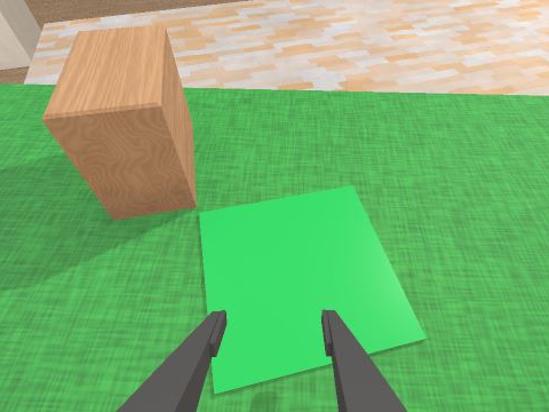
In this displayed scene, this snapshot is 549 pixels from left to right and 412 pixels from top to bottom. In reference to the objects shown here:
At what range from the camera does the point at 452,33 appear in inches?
14.57

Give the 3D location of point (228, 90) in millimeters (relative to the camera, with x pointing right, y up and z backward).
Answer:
(-42, 106, -303)

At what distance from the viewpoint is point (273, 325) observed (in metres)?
0.166

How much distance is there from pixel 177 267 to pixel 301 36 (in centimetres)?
30.6

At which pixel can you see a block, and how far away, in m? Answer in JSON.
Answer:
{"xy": [126, 120], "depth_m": 0.159}

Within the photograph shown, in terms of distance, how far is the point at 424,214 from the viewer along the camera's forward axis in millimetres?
209

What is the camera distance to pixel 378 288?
17.6 cm

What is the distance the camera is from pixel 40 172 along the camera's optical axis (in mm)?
243

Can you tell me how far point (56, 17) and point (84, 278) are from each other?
2.621 m

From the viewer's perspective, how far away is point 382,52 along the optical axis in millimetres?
346

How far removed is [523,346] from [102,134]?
234mm

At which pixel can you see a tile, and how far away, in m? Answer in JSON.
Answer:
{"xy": [294, 280], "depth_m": 0.181}

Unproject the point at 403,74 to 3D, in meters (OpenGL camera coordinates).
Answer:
(0.129, 0.130, -0.317)

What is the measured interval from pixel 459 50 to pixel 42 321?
0.430 meters

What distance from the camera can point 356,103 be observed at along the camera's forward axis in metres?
0.287

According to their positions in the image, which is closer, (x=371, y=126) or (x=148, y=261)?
(x=148, y=261)

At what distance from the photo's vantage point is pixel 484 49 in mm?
346
